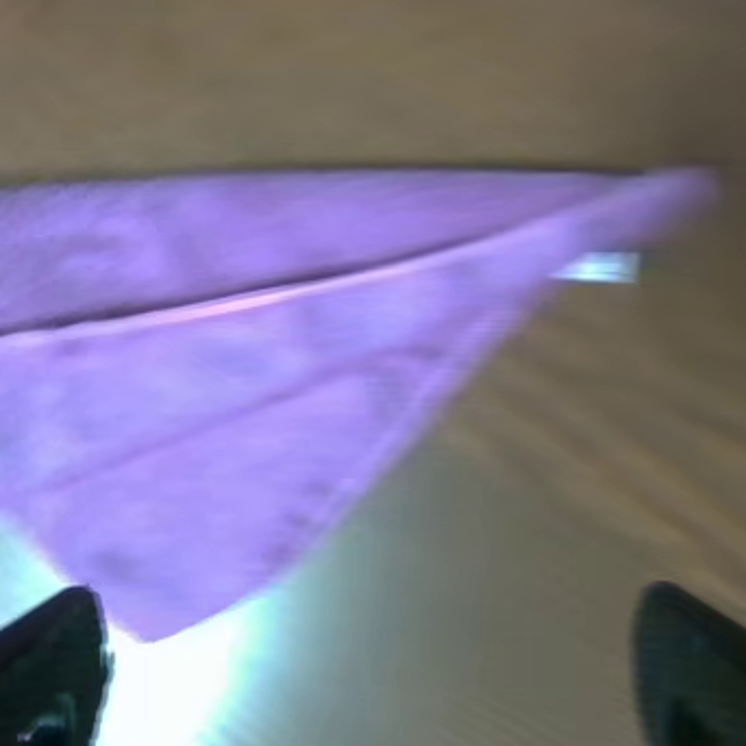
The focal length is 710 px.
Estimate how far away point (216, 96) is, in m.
0.263
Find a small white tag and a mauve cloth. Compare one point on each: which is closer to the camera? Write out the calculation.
Small white tag: pixel (605, 266), depth ≈ 24.8 cm
Mauve cloth: pixel (135, 364), depth ≈ 27.7 cm
Depths: 24.8 < 27.7
Closer: small white tag
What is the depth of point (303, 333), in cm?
26.6
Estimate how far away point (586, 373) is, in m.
0.253
